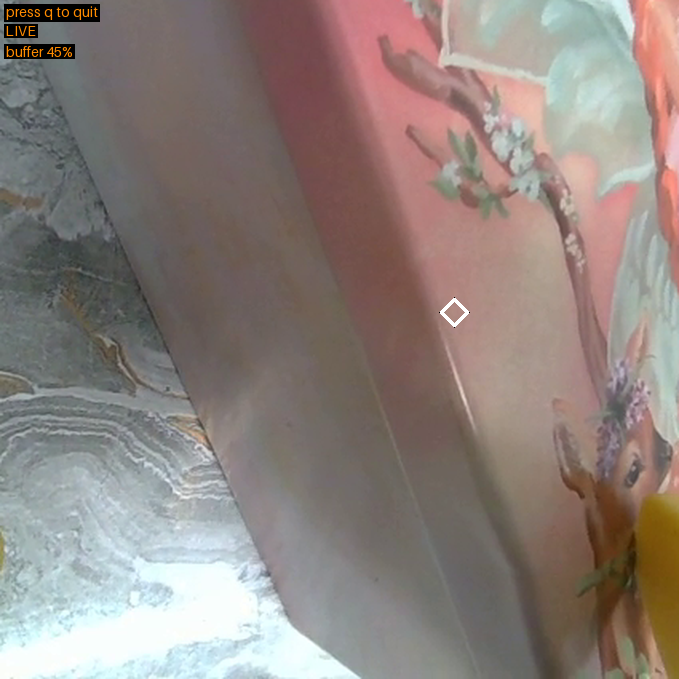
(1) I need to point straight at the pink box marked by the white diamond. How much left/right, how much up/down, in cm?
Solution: Roughly 1.7 centimeters to the right and 3.8 centimeters up.
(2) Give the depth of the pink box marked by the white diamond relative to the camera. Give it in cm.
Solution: Approximately 7.4 centimeters.
